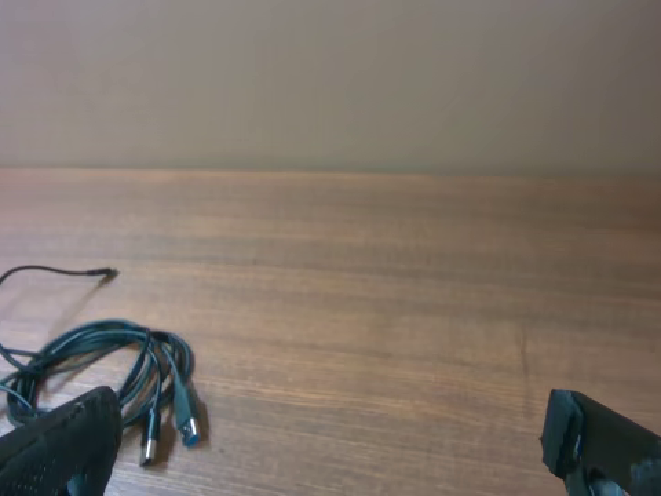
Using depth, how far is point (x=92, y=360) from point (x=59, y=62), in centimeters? 47.7
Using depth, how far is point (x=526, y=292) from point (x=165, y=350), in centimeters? 29.5
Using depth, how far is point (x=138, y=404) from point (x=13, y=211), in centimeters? 42.3
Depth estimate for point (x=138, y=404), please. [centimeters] 30.6
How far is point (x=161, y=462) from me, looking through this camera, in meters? 0.269
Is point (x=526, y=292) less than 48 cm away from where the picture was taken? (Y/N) Y
